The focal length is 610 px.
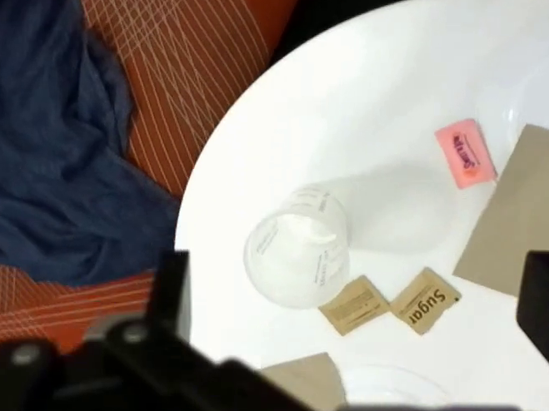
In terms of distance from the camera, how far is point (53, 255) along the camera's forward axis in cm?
97.0

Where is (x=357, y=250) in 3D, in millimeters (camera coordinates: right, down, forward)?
(84, 46, 627)

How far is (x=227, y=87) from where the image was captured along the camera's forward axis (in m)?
0.913

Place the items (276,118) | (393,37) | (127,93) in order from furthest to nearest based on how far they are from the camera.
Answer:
(127,93) > (276,118) > (393,37)

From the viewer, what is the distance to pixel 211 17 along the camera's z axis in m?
0.876

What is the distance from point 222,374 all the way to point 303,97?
0.513 m

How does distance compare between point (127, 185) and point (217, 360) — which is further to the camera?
point (127, 185)

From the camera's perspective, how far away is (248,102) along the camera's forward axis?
1.968 feet

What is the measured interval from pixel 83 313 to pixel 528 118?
797 millimetres

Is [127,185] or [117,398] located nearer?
[117,398]

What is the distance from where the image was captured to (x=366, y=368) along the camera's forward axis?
66.9cm

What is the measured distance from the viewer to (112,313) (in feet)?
3.428

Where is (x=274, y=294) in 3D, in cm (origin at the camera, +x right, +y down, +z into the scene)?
(0.0, 7.9, 54.2)

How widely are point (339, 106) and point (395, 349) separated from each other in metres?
0.264

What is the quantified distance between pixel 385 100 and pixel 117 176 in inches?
19.71

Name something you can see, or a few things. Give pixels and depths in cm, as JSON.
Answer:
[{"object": "cup", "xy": [299, 249], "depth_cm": 59.4}]

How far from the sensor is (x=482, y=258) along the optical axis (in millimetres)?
603

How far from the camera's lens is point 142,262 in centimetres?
97.7
